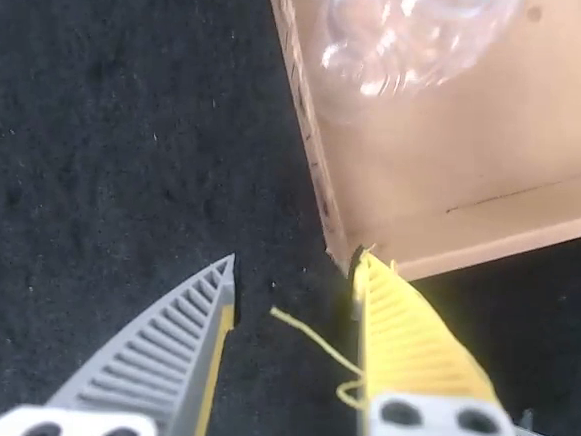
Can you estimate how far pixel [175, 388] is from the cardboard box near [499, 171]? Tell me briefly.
My estimate is 0.155m.
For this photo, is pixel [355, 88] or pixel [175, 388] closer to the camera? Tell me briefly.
Pixel [175, 388] is nearer.
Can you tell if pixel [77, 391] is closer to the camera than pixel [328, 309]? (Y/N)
Y.
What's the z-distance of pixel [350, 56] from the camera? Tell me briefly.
That's 0.177m.
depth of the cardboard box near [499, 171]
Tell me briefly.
0.186m from the camera.
